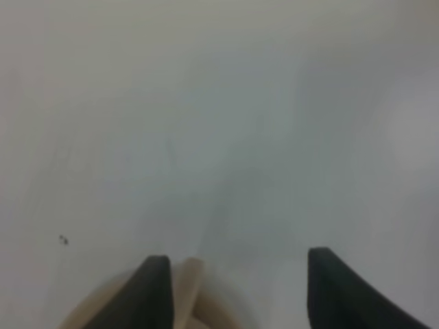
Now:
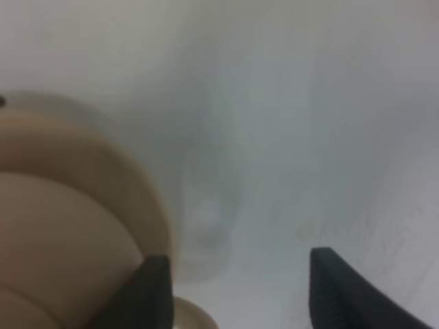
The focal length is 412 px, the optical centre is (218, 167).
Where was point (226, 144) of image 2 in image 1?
[307, 317]
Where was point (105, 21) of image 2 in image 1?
[235, 232]
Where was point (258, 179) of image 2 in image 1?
out of view
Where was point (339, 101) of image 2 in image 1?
[388, 293]
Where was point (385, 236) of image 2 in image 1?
out of view
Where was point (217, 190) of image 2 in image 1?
out of view
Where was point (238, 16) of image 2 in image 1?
[316, 232]
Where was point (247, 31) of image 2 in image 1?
[322, 242]
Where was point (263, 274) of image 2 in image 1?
out of view
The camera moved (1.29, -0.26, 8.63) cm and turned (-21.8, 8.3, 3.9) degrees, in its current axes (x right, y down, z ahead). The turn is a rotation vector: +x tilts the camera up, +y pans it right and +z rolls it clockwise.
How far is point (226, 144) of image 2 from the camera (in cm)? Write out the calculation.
Match in image 1: (307, 317)
Lens distortion: small
With the camera's turn undone = (307, 317) rotated by (21.8, -8.3, -3.9) degrees = (246, 149)
Parallax in x = 246 - 226 = 20 px
Pixels from centre = 246 - 218 = 28 px
Depth = (focal length * move right - pixels from centre * move ahead) / parallax = (412 * 1.29 - 28 * 8.63) / 20 = (531.48 - 241.64) / 20 = 289.84 / 20 = 14.5 cm
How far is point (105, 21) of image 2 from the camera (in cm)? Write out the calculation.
Match in image 1: (235, 232)
Lens distortion: small
With the camera's turn undone = (235, 232) rotated by (21.8, -8.3, -3.9) degrees = (173, 74)
Parallax in x = 173 - 105 = 68 px
Pixels from centre = 173 - 218 = -45 px
Depth = (focal length * move right - pixels from centre * move ahead) / parallax = (412 * 1.29 - (-45) * 8.63) / 68 = (531.48 - (-388.35)) / 68 = 919.83 / 68 = 13.5 cm
